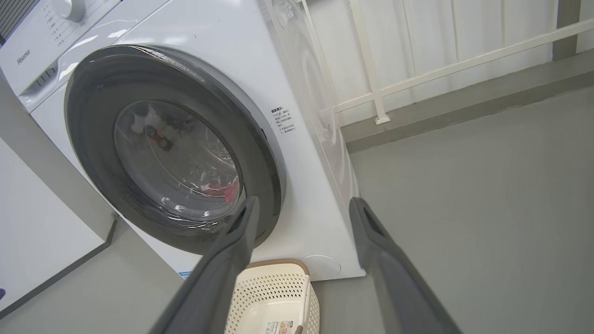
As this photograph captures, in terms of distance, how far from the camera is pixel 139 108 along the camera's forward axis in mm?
480

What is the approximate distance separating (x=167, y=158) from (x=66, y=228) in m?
1.570

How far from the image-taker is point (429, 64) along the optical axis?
1.173m

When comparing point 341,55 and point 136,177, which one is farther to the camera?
point 341,55

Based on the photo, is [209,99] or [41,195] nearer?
[209,99]

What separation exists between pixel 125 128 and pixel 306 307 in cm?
57.0

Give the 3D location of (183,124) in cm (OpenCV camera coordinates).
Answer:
(-25.7, -14.2, 51.1)

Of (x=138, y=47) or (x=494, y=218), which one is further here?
(x=494, y=218)

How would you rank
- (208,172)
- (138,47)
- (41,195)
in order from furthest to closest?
(41,195), (208,172), (138,47)

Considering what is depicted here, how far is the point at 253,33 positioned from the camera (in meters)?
0.343

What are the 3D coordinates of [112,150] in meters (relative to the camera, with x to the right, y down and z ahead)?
(-0.429, -0.085, 0.518)

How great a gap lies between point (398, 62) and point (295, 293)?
1.240m

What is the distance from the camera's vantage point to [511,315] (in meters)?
0.439

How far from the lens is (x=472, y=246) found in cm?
59.2

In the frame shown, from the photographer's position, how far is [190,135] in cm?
53.2

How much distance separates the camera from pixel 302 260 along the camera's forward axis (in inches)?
24.50

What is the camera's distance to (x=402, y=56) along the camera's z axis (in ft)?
3.859

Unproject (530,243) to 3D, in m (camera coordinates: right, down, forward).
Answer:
(0.576, 0.139, 0.534)

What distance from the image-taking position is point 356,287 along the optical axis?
636 mm

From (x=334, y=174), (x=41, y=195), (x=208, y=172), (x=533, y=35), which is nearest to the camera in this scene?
(x=334, y=174)

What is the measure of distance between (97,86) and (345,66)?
1.166 metres

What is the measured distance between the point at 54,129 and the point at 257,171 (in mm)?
523

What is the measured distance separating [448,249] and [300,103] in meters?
0.560
